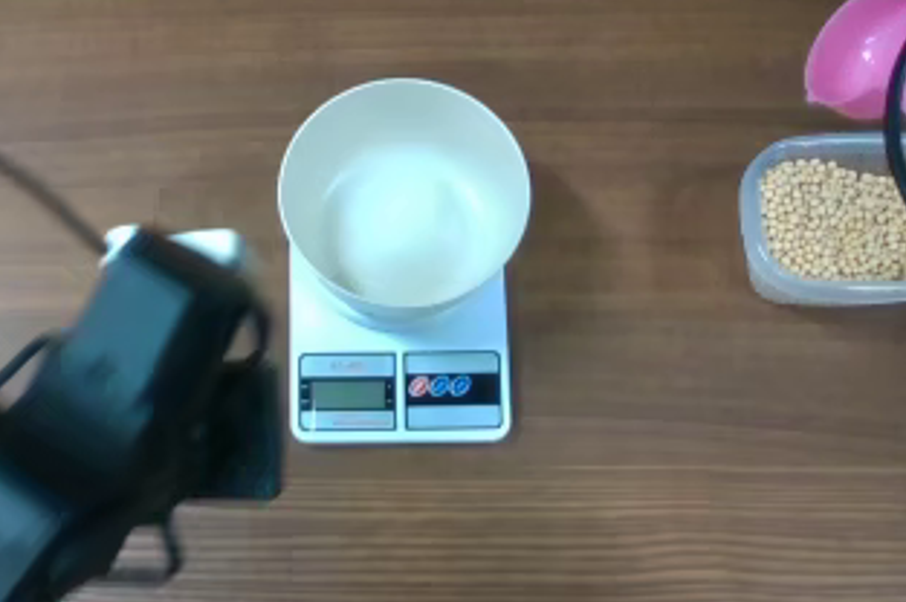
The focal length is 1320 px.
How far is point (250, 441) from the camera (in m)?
0.624
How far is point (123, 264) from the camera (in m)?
0.498
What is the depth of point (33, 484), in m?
0.460
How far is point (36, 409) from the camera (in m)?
0.516
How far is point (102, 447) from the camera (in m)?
0.510
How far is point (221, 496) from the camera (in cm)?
63.2
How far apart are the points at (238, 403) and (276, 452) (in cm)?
2.9
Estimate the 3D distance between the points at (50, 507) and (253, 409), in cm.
17.8
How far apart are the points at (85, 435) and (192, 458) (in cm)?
8.1
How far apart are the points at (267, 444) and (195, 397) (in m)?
0.092
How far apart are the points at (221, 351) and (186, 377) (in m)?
0.018
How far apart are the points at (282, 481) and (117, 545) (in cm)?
13.7
